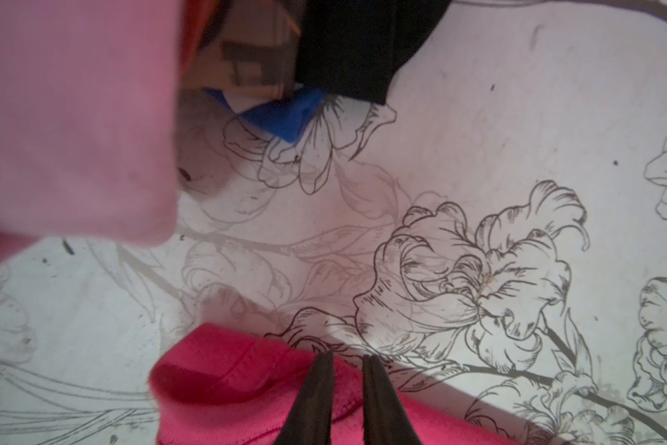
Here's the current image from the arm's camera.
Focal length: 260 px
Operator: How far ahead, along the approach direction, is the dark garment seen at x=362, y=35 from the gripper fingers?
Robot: 1.9 cm.
